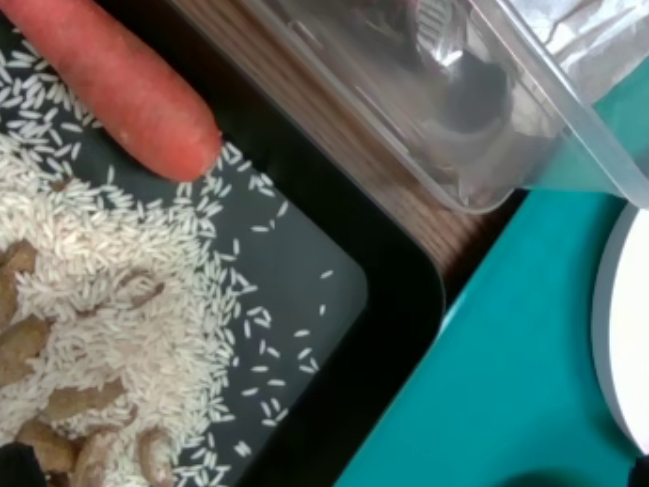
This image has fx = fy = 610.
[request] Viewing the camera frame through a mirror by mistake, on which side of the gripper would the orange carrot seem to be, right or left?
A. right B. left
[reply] A
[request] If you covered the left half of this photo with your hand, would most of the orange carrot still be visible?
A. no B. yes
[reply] A
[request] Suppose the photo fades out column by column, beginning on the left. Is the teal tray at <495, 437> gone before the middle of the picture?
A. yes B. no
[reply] B
